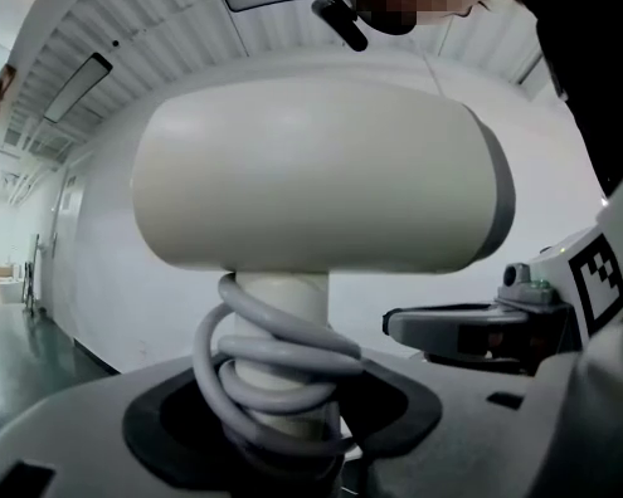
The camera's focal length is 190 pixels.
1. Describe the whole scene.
A large pale, rounded appliance with a cord wrapped around its handle fills the middle of the view. Behind it are a white wall and a ribbed white ceiling with lights, and a gripper-like device with a black-and-white square marker is on the right. Part of a person in dark clothing shows at the upper right.
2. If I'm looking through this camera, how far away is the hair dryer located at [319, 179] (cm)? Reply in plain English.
The estimated depth of the hair dryer located at [319, 179] from the camera is 7 cm.
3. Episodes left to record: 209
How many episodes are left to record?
There are 209 episodes left to record.
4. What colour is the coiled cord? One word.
Grey
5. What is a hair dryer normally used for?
It is used to dry wet hair by blowing warm air.
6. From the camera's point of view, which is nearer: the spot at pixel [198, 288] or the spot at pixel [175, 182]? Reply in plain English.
Comparing how far the spot at pixel [198, 288] and the spot at pixel [175, 182] are from the camera, the nearer is the spot at pixel [175, 182].
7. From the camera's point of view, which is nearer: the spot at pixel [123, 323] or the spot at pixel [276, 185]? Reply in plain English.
In the depth comparison of the spot at pixel [123, 323] and the spot at pixel [276, 185], the closer one is the spot at pixel [276, 185].
